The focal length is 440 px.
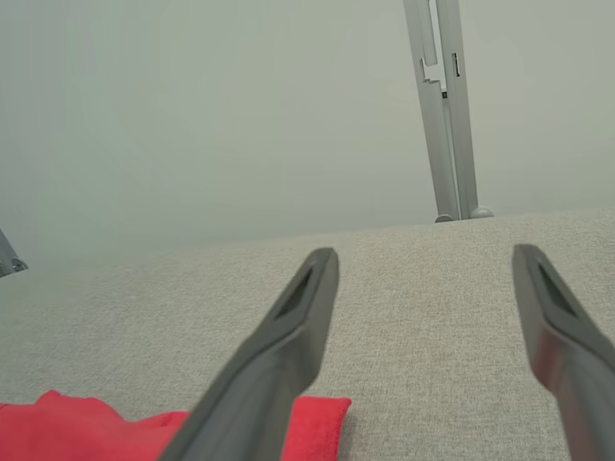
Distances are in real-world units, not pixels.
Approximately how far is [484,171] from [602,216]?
0.33 m

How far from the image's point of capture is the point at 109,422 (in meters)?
0.28

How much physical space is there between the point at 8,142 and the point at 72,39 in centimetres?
28.5

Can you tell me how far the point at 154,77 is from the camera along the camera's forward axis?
814 mm

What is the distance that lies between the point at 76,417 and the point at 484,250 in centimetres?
31.3

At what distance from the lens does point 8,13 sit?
0.85m

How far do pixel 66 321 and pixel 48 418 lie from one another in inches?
8.65

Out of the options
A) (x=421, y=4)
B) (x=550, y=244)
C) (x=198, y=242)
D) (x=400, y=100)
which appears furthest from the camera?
(x=198, y=242)

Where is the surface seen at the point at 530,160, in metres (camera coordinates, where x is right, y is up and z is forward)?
(0.361, 0.115, 0.663)

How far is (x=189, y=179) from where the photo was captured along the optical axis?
0.89 metres

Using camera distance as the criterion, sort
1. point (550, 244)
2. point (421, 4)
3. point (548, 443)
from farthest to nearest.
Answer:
point (421, 4)
point (550, 244)
point (548, 443)

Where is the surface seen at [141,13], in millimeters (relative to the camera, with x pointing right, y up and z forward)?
(-262, 349, 768)

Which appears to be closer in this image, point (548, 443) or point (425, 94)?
point (548, 443)

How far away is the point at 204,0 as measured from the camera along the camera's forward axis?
722 millimetres

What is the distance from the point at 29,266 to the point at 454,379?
1142mm

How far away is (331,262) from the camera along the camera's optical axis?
10.3cm

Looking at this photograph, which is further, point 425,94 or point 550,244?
point 425,94

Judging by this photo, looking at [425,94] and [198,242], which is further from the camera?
[198,242]

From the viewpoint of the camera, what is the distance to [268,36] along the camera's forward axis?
713 mm

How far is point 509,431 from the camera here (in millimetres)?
215

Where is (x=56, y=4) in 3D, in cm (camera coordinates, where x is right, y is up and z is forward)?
(-40.9, 37.4, 81.1)

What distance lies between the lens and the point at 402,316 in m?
0.32

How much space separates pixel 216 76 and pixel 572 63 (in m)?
0.57
